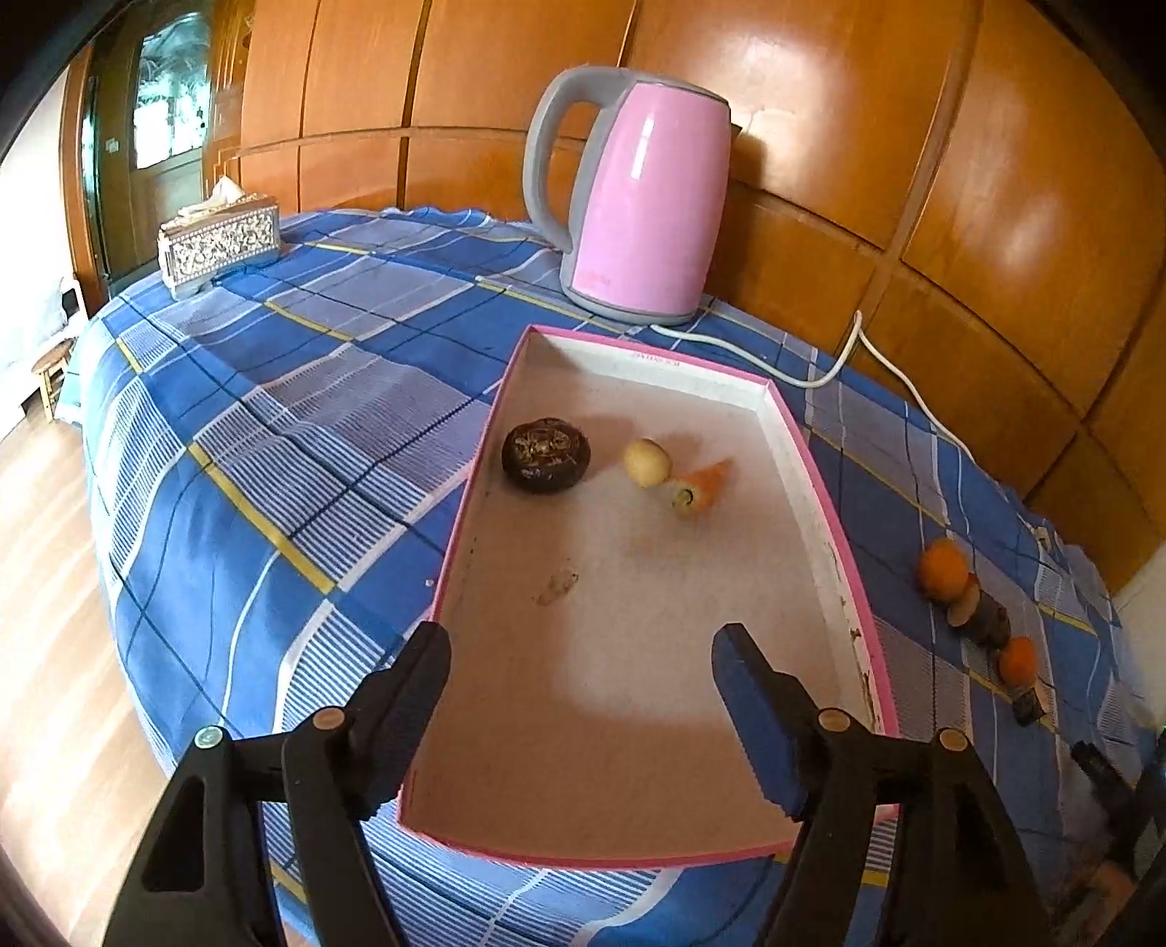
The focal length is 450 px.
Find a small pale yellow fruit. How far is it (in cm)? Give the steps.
Location: (647, 461)
Endpoints: (628, 445), (665, 482)
Span in the image = √((665 - 628)² + (482 - 445)²) = 52 px
Physical span ≈ 2.7 cm
Distance from the camera = focal length · physical span / span in the image = 450 · 2.7 / 52 = 23.4 cm
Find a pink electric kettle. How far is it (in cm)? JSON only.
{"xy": [642, 197], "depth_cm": 30.4}
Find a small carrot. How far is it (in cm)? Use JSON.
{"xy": [700, 486], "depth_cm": 21.9}
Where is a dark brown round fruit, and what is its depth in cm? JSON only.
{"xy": [545, 456], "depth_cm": 21.0}
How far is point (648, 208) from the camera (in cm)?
31.1
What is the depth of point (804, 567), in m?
0.222
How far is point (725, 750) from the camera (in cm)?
15.0
